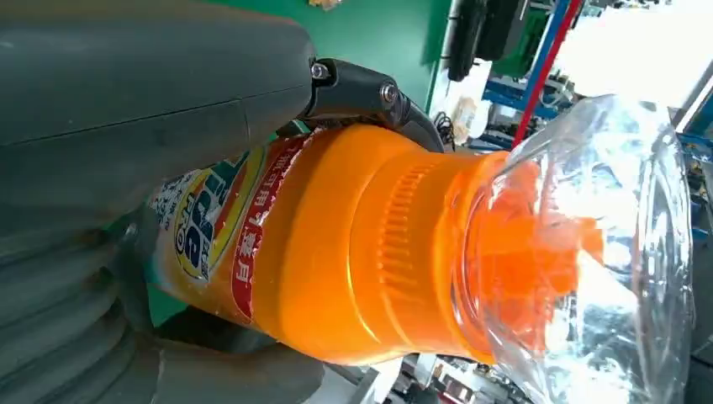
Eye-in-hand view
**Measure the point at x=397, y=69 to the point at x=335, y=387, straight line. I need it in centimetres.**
It comes to 125.8 cm.

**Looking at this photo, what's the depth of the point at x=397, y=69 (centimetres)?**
Estimated at 62.3 cm.

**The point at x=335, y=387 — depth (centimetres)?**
Somewhere near 142.0 cm.

